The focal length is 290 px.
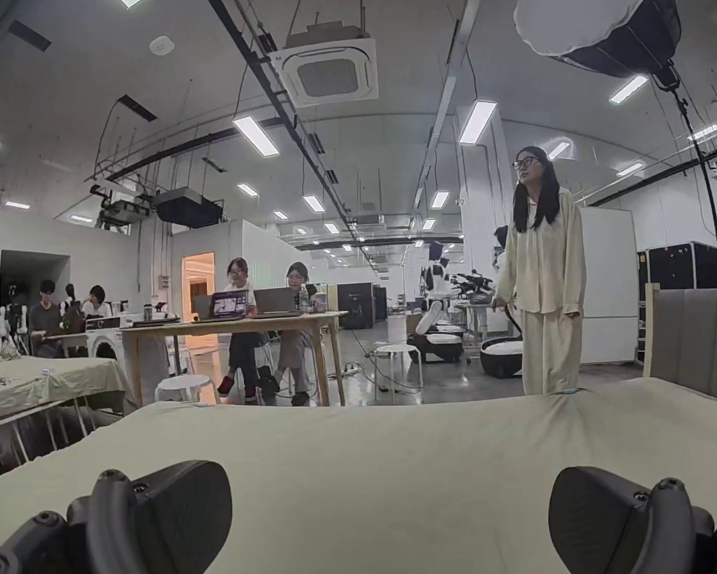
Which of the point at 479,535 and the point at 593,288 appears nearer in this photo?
the point at 479,535

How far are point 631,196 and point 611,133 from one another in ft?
5.51

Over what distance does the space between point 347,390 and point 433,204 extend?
5552 millimetres

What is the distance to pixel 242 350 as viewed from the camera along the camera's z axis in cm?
239.6

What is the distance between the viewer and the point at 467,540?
267mm

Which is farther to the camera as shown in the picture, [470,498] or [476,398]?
[476,398]

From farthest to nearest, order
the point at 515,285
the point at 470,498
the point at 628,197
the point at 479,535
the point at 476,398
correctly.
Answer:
1. the point at 628,197
2. the point at 476,398
3. the point at 515,285
4. the point at 470,498
5. the point at 479,535

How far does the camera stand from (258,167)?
689.2 centimetres

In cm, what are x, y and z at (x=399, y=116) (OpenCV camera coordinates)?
(80.0, -383.4, 582.0)

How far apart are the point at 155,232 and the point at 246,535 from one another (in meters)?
7.98

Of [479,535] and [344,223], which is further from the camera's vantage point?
[344,223]

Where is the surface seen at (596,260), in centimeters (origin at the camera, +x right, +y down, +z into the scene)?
(244.0, -36.6, 235.9)

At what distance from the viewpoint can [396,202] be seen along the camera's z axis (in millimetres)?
8321

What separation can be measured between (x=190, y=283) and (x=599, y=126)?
10.73 metres

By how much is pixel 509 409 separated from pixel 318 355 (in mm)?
1204

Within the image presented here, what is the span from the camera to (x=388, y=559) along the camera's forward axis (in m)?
0.25

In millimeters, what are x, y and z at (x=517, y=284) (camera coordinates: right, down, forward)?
(812, -32, 1354)

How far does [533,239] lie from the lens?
4.074ft

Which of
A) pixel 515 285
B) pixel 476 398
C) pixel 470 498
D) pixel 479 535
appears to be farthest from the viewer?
pixel 476 398

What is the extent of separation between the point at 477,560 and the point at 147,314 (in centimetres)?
267.6

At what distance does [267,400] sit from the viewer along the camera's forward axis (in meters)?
2.37

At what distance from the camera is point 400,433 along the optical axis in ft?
2.13

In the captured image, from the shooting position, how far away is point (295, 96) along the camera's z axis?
2.96 meters
